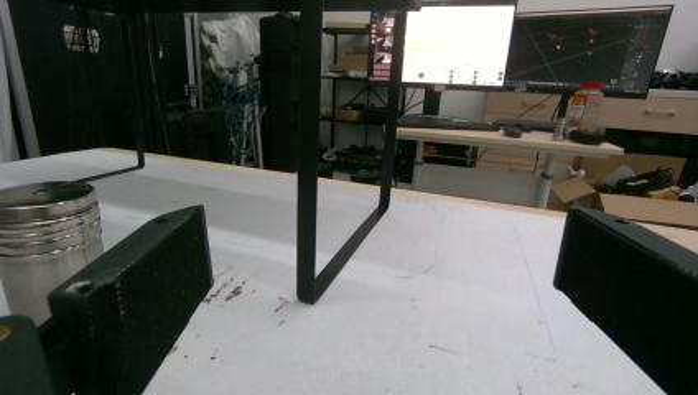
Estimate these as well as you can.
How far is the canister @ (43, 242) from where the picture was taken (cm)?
Depth: 15.1 cm.

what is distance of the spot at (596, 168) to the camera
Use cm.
Depth: 209.4 cm.

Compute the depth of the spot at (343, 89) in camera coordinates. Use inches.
Around 132.3 in.

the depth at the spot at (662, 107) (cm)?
The depth is 191.1 cm.

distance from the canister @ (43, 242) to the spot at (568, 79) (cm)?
Straight line: 170.2 cm.

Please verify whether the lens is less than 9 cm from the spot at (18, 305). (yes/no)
no

